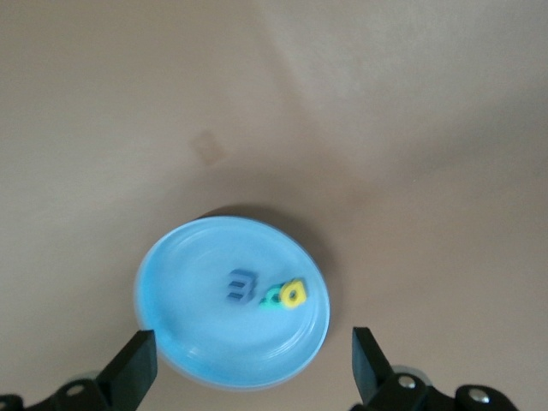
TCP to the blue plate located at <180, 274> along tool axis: 18.2 centimeters.
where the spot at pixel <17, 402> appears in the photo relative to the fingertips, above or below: Below.
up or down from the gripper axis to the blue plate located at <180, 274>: Down.
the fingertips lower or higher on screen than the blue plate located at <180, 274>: Lower.
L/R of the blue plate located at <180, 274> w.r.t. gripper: Left.
